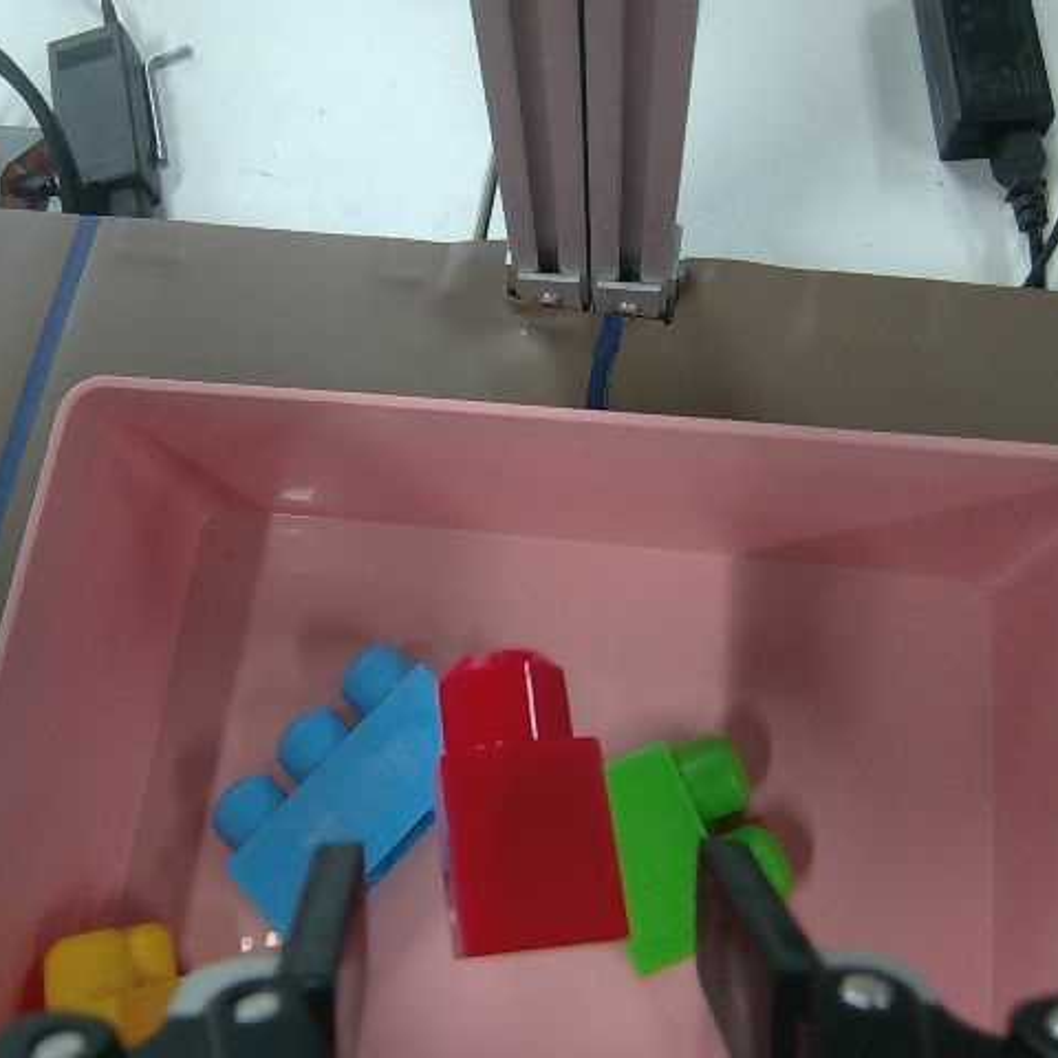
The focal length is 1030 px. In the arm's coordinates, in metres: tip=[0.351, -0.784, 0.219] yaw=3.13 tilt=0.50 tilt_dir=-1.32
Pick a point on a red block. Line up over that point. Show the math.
Red block: pixel (525, 814)
Going straight down, the gripper lands at: (538, 900)
Gap right in the picture ~ -0.002 m
Gap up in the picture ~ 0.015 m
Picture right, in the arm's axes = (cos(yaw), sin(yaw)) = (cos(3.13), sin(3.13)) = (-1.000, 0.012)
Picture up, in the arm's axes = (-sin(yaw), cos(yaw)) = (-0.012, -1.000)
Move = gap right * picture right + gap up * picture up = -0.002 * (-1.000, 0.012) + 0.015 * (-0.012, -1.000) = (0.002, -0.015) m
New position = tip + move = (0.351, -0.784) + (0.002, -0.015) = (0.353, -0.799) m
Length of the move = sqrt(0.002**2 + (-0.015)**2) = 0.015 m
Lined up before moving (within 0.02 m)? 0.015 < 0.02, so yes
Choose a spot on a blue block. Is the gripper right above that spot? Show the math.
Blue block: pixel (369, 772)
Going straight down, the gripper lands at: (538, 900)
Gap right in the picture ~ -0.068 m
Gap up in the picture ~ 0.045 m
Picture right, in the arm's axes = (cos(yaw), sin(yaw)) = (cos(3.13), sin(3.13)) = (-1.000, 0.012)
Picture up, in the arm's axes = (-sin(yaw), cos(yaw)) = (-0.012, -1.000)
Move = gap right * picture right + gap up * picture up = -0.068 * (-1.000, 0.012) + 0.045 * (-0.012, -1.000) = (0.067, -0.046) m
New position = tip + move = (0.351, -0.784) + (0.067, -0.046) = (0.418, -0.830) m
Length of the move = sqrt(0.067**2 + (-0.046)**2) = 0.081 m
Lined up (within 0.02 m)? 0.081 >= 0.02, so no
